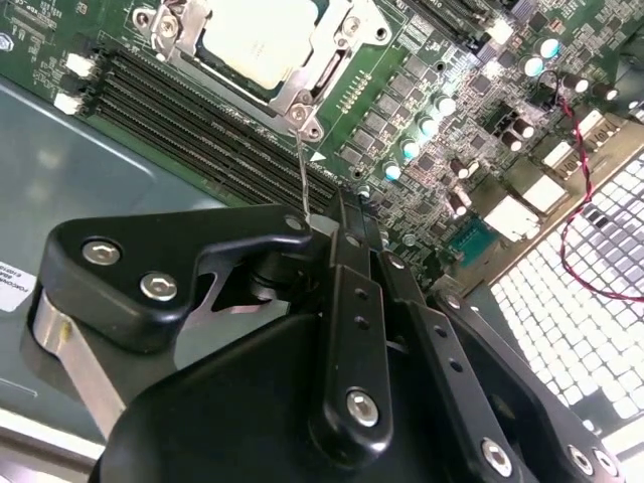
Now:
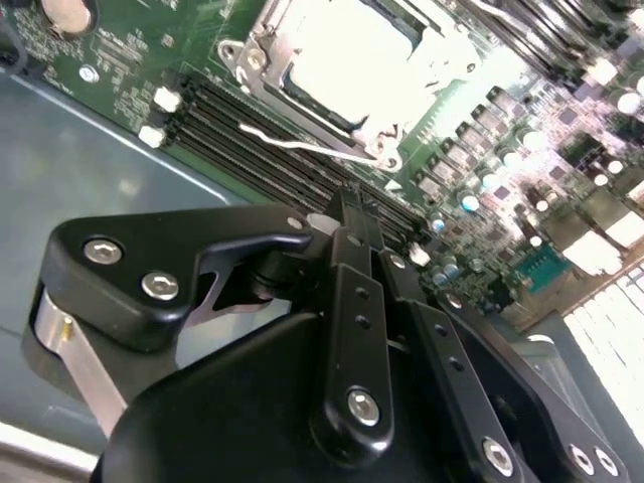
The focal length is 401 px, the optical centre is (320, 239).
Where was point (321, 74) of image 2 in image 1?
[233, 40]
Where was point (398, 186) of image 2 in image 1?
[323, 158]
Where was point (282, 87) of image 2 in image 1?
[196, 54]
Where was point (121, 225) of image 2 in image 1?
on the gripper
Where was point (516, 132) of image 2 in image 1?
[434, 100]
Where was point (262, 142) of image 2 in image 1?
[183, 112]
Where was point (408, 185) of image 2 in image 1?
[332, 157]
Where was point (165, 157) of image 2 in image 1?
[88, 129]
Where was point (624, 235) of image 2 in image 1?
[544, 202]
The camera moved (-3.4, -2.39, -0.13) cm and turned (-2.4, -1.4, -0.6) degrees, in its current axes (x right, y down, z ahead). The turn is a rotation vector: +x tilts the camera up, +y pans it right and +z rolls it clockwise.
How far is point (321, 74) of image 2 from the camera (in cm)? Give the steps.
In image 1: (233, 40)
Lens distortion: small
Without the rotation = (233, 40) rotated by (2.4, 1.4, 0.6) degrees = (244, 19)
Shift in x = 244 − 321 = -77 px
Pixels from centre = 244 − 320 = -76 px
Depth = (focal length × move right − pixels from centre × move ahead) / shift = (401 × (-3.4) − (-76) × (-0.13)) / (-77) = (-1363.4 − 9.88) / (-77) = -1373.28 / (-77) = 17.8 cm
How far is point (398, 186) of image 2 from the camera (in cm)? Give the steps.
In image 1: (323, 158)
Lens distortion: small
Without the rotation = (323, 158) rotated by (2.4, 1.4, 0.6) degrees = (334, 140)
Shift in x = 334 − 398 = -64 px
Pixels from centre = 334 − 320 = 14 px
Depth = (focal length × move right − pixels from centre × move ahead) / shift = (401 × (-3.4) − 14 × (-0.13)) / (-64) = (-1363.4 − (-1.82)) / (-64) = -1361.58 / (-64) = 21.3 cm
